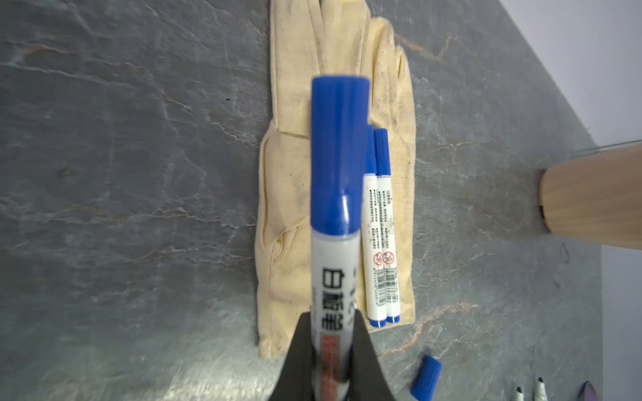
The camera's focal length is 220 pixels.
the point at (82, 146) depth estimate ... 0.105 metres
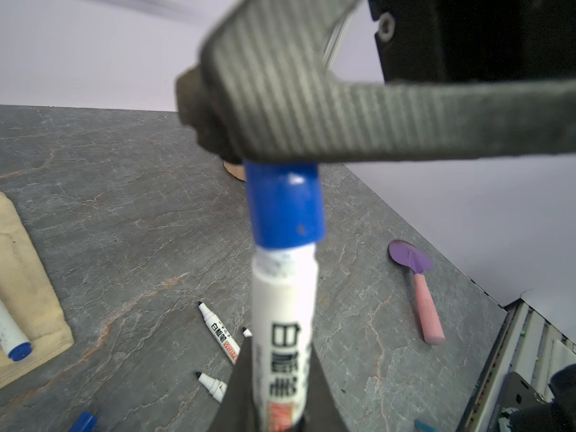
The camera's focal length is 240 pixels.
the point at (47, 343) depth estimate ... 0.198 metres
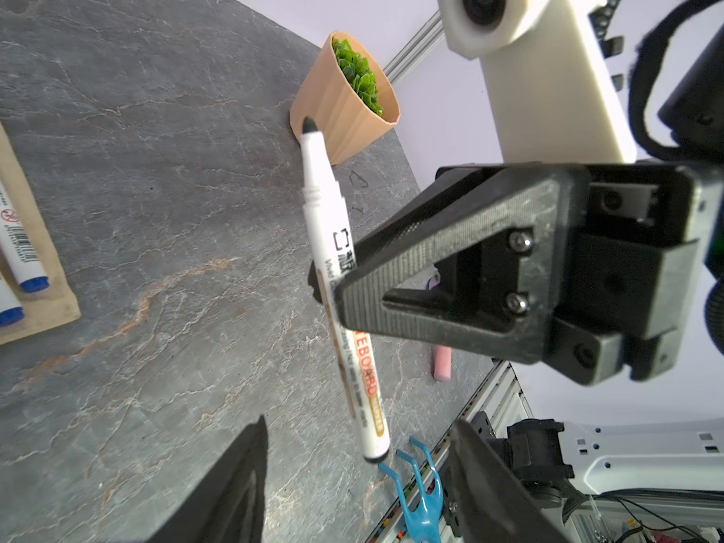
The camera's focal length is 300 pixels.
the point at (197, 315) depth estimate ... 0.270 metres
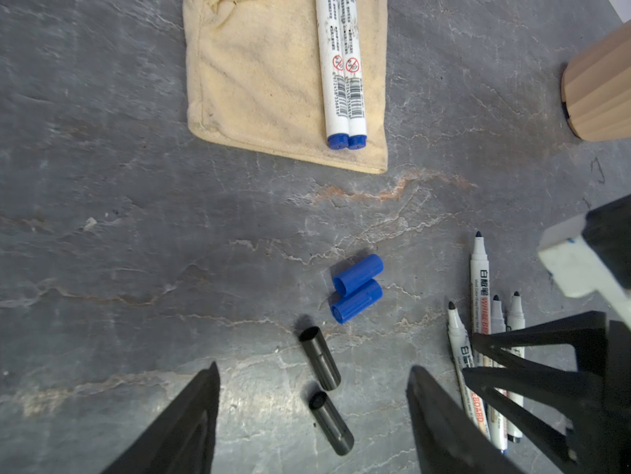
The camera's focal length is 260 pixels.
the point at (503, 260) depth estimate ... 0.270 metres
